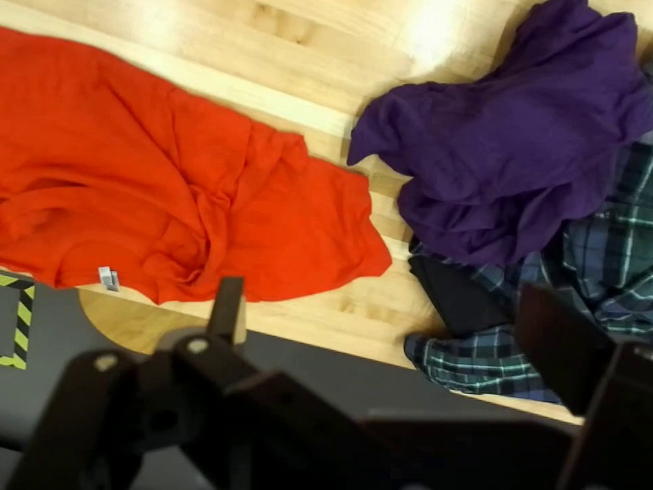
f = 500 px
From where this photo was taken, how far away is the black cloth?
658 millimetres.
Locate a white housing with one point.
This photo doesn't show any white housing.
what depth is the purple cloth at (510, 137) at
491 millimetres.
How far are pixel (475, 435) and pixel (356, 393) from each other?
1936 millimetres.
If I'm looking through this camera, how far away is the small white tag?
629 millimetres.
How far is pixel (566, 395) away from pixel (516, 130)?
399 millimetres.
